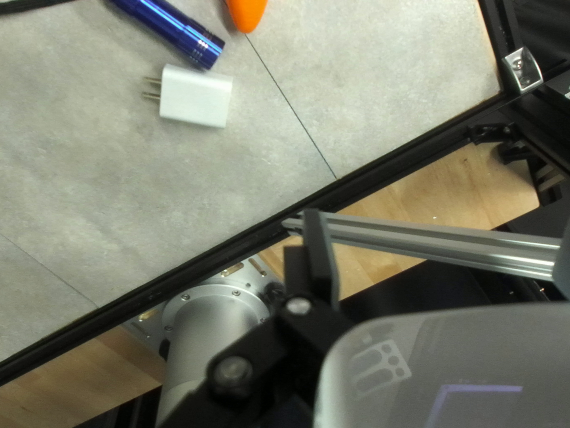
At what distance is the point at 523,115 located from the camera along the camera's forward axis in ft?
1.105

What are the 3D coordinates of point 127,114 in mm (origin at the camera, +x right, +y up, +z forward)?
(-131, 83, 357)

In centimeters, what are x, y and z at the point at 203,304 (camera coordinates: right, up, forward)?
(-8.7, -9.6, 45.5)

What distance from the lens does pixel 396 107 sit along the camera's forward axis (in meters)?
0.368

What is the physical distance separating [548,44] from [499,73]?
42 millimetres

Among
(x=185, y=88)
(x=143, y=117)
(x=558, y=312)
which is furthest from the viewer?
(x=143, y=117)

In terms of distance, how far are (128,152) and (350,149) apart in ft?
0.647

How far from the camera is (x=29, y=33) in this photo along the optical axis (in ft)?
1.043

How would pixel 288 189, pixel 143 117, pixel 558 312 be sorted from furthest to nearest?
pixel 288 189 > pixel 143 117 > pixel 558 312

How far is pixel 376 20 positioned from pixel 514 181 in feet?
0.712

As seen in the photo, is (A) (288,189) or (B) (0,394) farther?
(B) (0,394)

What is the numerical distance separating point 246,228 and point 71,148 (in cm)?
17.3

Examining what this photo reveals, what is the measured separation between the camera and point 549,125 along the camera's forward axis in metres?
0.314

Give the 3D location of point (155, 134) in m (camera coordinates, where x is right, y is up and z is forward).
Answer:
(-0.111, 0.068, 0.369)

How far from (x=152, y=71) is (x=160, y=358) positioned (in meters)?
0.355

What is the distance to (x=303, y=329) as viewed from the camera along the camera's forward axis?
98 millimetres

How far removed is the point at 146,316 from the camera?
47.5 cm

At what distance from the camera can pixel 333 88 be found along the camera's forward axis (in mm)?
355

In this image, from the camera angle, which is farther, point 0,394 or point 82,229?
point 0,394

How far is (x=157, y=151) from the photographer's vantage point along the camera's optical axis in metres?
0.377

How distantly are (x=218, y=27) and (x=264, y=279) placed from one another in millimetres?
261

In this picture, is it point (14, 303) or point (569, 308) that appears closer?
point (569, 308)

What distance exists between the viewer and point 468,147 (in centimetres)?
39.6
